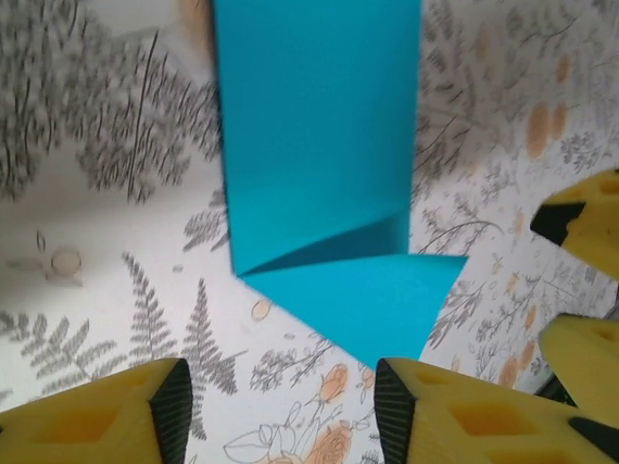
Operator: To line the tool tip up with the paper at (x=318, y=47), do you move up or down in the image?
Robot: up
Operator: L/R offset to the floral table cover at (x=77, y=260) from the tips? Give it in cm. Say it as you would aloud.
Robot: left six centimetres
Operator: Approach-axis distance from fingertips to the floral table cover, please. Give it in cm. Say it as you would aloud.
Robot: three centimetres
